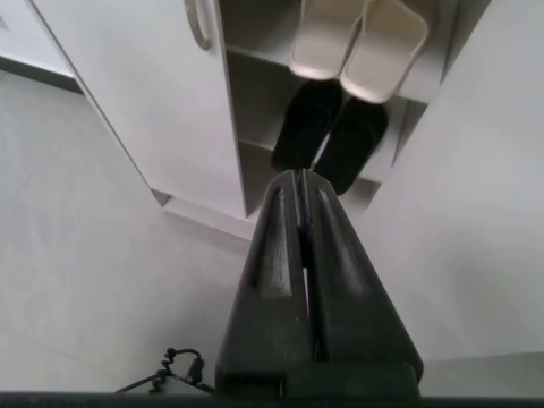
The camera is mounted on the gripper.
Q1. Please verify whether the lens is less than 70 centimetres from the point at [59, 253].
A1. No.

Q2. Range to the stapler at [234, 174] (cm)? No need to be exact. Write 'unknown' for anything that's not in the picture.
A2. unknown

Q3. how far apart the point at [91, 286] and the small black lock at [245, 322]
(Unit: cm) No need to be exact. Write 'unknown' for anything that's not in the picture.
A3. unknown

